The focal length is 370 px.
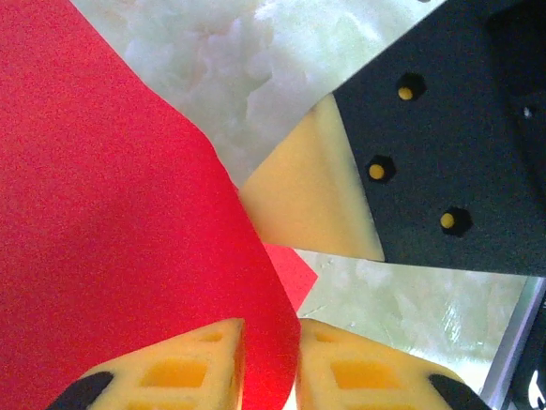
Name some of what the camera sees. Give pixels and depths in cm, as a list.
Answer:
- curled red paper [87,209]: 11.6 cm

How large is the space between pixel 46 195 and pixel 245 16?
0.11 metres

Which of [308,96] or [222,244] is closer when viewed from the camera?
[222,244]

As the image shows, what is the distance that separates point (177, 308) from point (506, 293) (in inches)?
9.31

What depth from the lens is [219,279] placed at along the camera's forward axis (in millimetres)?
138

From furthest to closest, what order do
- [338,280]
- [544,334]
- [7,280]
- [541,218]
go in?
[544,334] → [338,280] → [7,280] → [541,218]

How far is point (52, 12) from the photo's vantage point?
117mm

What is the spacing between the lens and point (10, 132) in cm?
10.6

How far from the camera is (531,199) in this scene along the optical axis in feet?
0.23

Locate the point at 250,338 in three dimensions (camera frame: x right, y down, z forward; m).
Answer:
(-0.009, 0.050, 0.139)

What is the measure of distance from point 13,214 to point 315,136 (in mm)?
90

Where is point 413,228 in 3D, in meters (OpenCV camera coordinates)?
(0.028, 0.005, 0.073)

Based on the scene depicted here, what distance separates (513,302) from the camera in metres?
0.26

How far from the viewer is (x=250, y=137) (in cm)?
15.5

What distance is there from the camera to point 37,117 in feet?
0.36

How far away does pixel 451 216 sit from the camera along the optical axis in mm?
73

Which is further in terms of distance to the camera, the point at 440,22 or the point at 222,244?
the point at 222,244

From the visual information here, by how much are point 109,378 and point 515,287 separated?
0.29m
